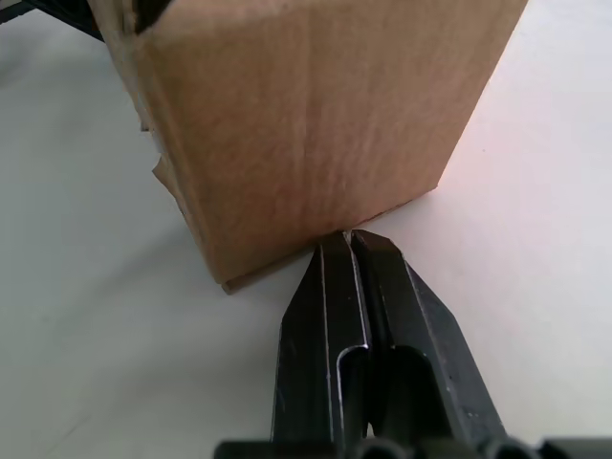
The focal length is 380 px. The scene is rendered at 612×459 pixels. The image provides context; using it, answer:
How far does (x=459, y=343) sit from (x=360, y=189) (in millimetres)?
41

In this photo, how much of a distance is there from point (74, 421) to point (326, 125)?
0.089 metres

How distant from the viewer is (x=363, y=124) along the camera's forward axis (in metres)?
0.070

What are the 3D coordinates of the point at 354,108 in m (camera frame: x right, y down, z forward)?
(0.008, -0.021, 0.066)

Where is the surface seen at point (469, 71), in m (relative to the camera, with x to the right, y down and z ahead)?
(0.033, -0.032, 0.075)

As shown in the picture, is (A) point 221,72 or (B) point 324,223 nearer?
(A) point 221,72

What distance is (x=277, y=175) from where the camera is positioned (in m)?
0.068

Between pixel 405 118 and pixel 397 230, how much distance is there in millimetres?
41

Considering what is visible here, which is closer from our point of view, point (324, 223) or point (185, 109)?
point (185, 109)

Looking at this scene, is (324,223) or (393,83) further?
(324,223)

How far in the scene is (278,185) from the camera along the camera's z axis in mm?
71

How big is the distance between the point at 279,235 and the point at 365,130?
1.19 inches

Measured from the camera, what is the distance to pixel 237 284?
10.0cm

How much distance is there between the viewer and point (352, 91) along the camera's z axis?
6.3 centimetres

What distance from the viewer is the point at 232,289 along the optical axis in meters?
0.100

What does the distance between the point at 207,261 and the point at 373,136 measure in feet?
0.145

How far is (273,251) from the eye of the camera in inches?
3.51

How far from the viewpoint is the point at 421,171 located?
97 millimetres

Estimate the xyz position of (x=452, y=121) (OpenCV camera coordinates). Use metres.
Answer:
(0.034, -0.025, 0.086)

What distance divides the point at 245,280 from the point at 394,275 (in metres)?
0.046

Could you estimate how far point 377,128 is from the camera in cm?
7.3
